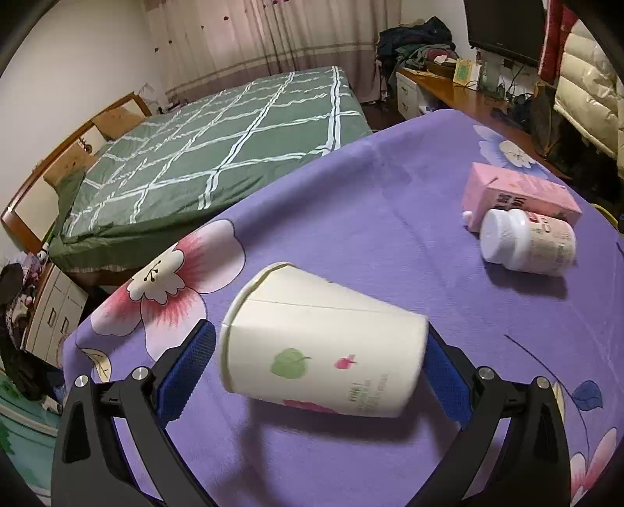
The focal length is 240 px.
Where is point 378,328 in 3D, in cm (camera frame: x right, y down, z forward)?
(2.8, 2.9, 9.1)

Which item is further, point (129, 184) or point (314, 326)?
point (129, 184)

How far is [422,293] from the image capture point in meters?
0.150

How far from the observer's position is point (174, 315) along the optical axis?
17.1cm

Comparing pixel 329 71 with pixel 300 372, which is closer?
pixel 300 372

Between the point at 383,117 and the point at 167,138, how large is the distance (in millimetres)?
1984

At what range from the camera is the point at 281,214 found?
0.199m

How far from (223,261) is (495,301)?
0.701ft

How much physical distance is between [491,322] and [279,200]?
0.191m

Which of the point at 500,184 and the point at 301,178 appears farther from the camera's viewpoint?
the point at 301,178

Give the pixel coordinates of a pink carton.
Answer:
[515,194]

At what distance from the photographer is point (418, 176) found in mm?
219

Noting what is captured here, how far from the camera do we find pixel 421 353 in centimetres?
8.4

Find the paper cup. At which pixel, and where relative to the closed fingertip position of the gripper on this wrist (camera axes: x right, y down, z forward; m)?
[312,347], offset (0.001, 0.000, -0.043)

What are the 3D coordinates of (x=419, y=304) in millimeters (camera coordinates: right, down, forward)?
(73, 31, 146)

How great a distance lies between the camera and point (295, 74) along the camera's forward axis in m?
1.515

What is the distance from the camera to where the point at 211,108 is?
134.2cm

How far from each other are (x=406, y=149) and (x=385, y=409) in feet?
0.825

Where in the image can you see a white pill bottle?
(526, 245)

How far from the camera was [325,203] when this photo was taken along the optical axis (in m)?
0.208
